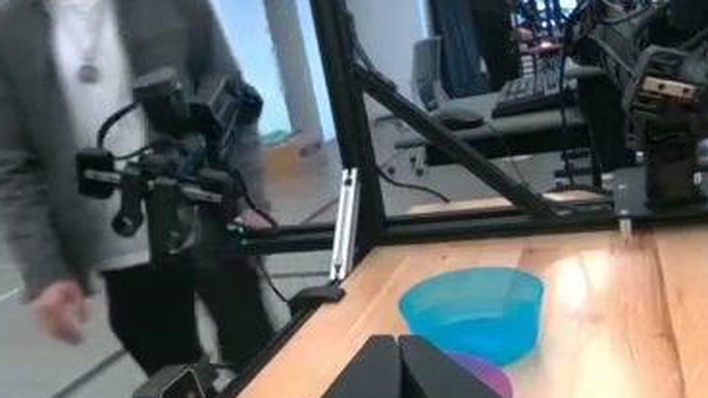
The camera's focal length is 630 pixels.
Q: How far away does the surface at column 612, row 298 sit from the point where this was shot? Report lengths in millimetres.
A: Close to 561 millimetres.
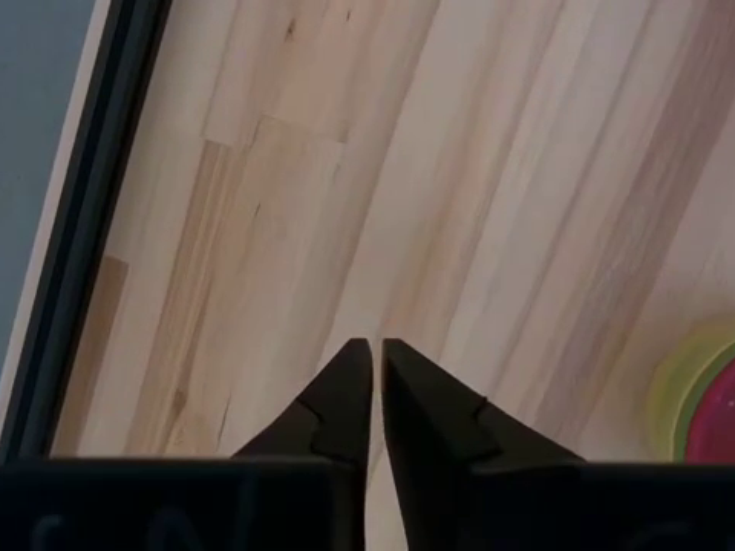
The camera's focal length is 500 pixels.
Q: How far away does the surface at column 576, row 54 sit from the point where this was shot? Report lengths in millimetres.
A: Close to 239 millimetres.
